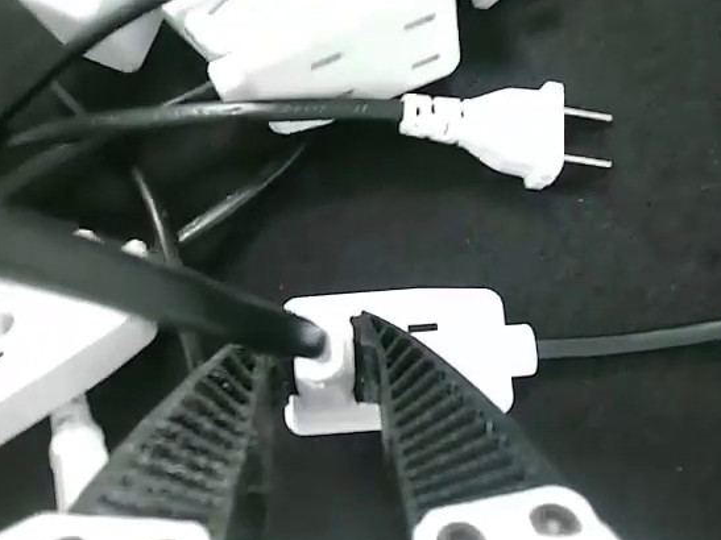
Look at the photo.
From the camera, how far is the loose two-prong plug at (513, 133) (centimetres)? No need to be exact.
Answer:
From the viewpoint of this photo, the loose two-prong plug at (513, 133) is 14cm away.
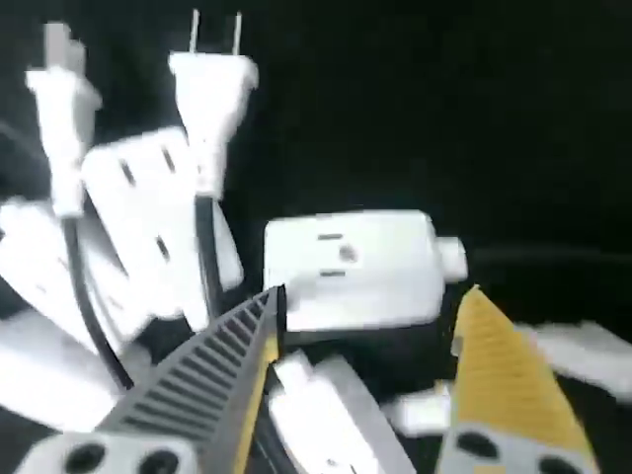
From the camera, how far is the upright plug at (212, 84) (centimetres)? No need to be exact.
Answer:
From the viewpoint of this photo, the upright plug at (212, 84) is 13cm away.
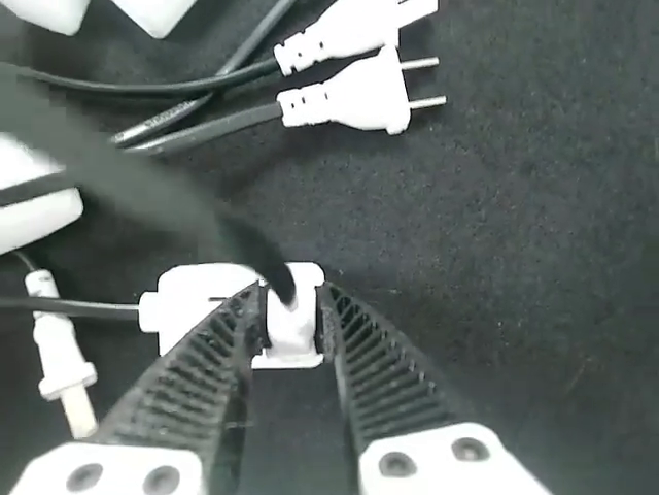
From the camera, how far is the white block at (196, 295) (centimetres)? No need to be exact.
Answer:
From the viewpoint of this photo, the white block at (196, 295) is 14cm away.
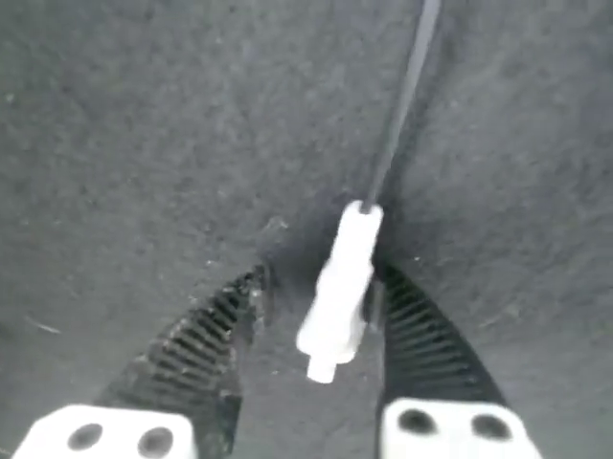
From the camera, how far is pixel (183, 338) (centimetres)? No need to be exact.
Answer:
From the viewpoint of this photo, pixel (183, 338) is 10cm away.
